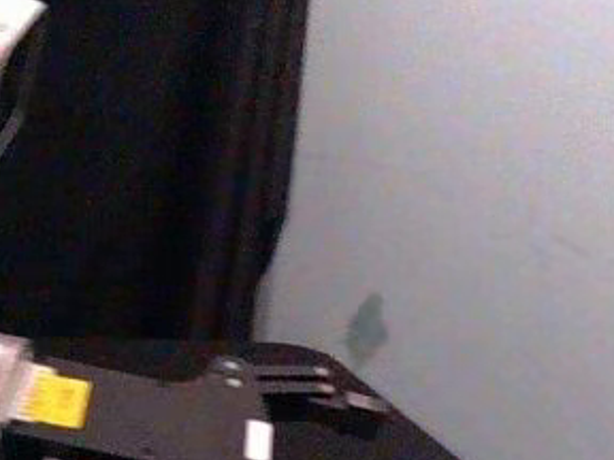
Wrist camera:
I want to know how far the surface at <327, 399> is from the camera. 351 millimetres
Tell me whether the surface at <365, 137> is closer to the camera than the surface at <487, 77>. no
depth check: the surface at <435, 403> beyond the surface at <342, 422>? yes
I want to know how far the surface at <369, 130> is from the camera. 805 millimetres
Estimate the camera's range to the surface at <344, 378>. 783 millimetres
